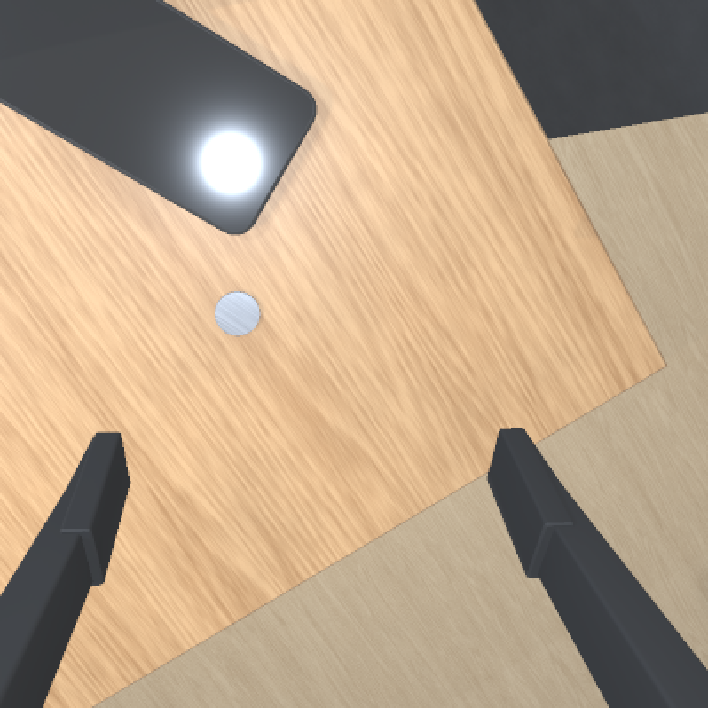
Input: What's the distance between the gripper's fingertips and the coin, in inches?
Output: 5.4 in
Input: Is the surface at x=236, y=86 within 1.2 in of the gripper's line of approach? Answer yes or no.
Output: no
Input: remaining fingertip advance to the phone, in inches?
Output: 6.4 in
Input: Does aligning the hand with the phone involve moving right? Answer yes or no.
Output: no
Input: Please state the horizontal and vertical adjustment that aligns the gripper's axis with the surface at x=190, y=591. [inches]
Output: left by 2.2 in, down by 7.2 in
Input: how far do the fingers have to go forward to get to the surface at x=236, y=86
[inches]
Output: 6.4 in
